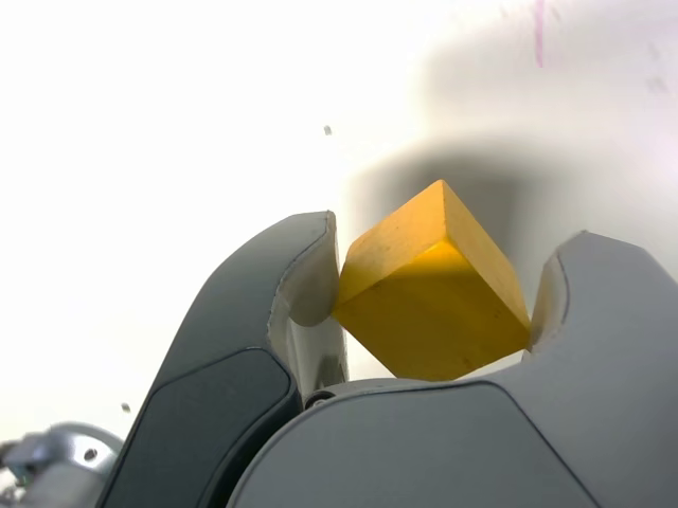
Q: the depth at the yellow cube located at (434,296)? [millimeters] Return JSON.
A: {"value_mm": 107}
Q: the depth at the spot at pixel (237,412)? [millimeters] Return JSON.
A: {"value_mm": 65}
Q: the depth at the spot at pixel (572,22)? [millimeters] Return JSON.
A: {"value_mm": 183}
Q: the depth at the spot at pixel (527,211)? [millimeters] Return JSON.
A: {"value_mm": 227}
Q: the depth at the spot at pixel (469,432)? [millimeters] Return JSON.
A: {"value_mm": 54}
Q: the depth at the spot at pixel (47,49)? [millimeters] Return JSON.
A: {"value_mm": 224}
